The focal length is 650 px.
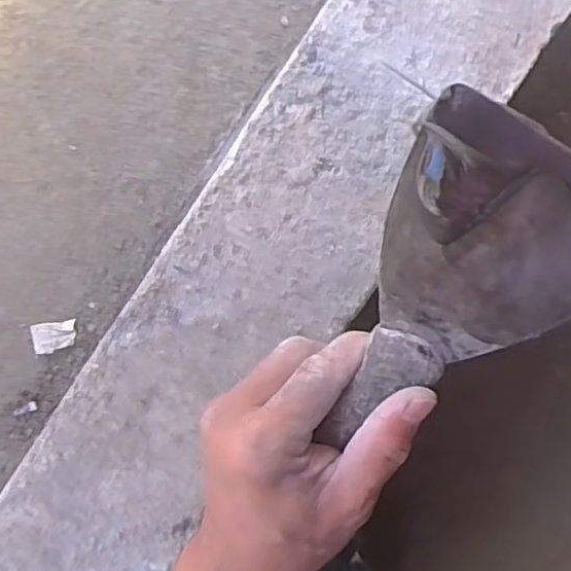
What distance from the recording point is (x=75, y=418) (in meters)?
0.356

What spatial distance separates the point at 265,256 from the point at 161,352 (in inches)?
3.08

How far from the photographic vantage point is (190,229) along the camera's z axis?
0.356m

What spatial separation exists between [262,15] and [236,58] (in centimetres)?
4.1

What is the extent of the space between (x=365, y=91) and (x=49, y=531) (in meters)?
0.302

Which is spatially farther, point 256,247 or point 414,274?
point 256,247

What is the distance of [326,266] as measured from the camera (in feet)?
1.198

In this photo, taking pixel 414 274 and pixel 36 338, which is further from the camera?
pixel 36 338

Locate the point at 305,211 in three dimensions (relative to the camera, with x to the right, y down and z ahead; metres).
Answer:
(0.011, -0.041, 0.361)

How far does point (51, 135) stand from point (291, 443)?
39.3cm

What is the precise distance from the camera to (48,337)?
0.548m

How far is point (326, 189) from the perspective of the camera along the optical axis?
0.360 m

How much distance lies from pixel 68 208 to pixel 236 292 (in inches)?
9.87

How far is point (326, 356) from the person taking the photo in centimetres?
27.5

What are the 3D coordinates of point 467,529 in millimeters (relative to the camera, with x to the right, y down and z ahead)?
(177, 237, 630)

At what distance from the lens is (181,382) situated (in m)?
0.365

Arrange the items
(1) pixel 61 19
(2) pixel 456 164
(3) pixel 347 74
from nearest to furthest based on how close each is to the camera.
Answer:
1. (2) pixel 456 164
2. (3) pixel 347 74
3. (1) pixel 61 19

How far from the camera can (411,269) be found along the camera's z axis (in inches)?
9.92

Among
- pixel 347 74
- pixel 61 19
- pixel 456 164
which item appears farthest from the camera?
pixel 61 19

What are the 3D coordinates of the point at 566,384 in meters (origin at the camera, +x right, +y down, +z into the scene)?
(0.262, 0.092, 0.612)

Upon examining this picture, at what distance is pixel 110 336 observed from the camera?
0.356 metres

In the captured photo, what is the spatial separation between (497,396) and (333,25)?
402 millimetres

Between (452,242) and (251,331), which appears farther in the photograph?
(251,331)
